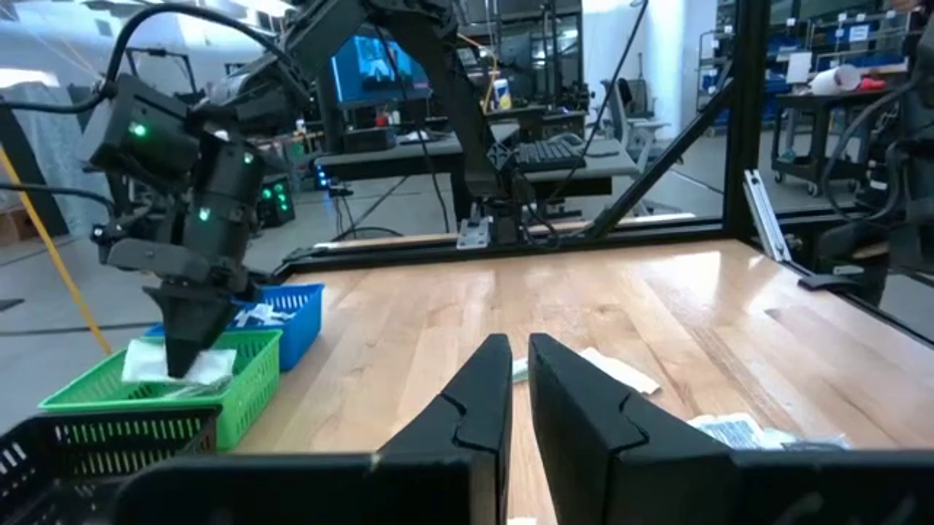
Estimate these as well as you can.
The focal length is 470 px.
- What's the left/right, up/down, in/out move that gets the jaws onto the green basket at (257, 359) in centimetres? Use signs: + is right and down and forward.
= -19.0, 15.2, 24.8
